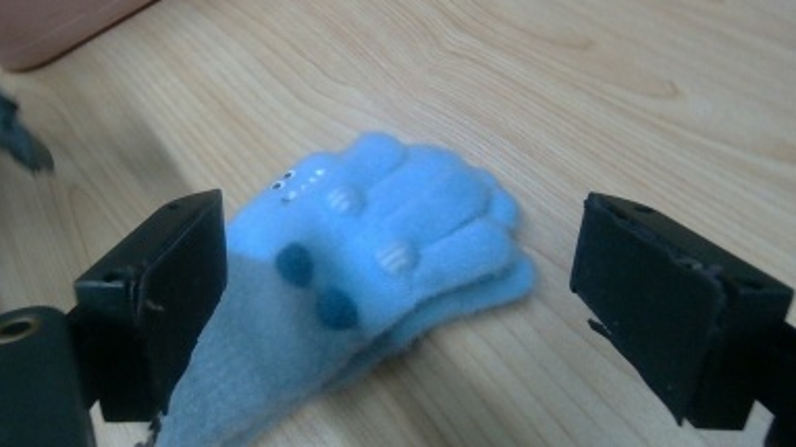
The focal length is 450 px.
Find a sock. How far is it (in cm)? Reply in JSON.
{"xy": [373, 233], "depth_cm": 16.3}
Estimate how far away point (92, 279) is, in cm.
6.4
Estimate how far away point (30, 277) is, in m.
0.190
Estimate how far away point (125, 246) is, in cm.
7.3
